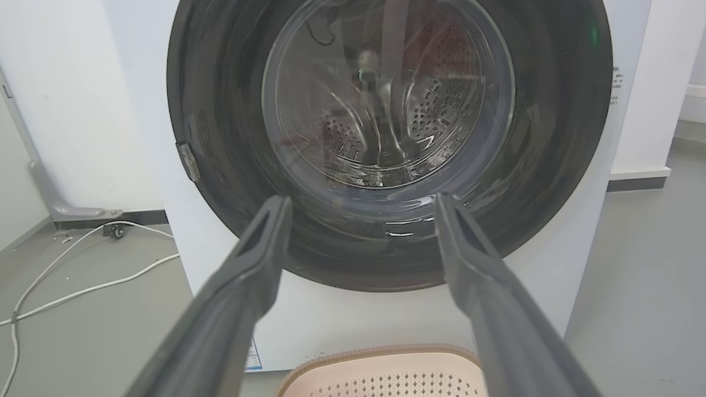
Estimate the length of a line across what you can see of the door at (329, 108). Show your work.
Real size ≈ 48.5 cm
Edge pixels: (169, 108), (607, 108)
Size in the image = 607 - 169 = 438 px
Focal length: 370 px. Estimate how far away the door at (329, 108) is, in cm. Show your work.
Depth = focal length · real size / size in the image = 370 · 48.5 / 438 = 41.0 cm
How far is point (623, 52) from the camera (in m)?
0.412
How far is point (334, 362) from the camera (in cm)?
51.0
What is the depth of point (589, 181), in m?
0.487
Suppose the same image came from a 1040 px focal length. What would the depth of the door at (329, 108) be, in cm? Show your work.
Depth = focal length · real size / size in the image = 1040 · 48.5 / 438 = 115.2 cm
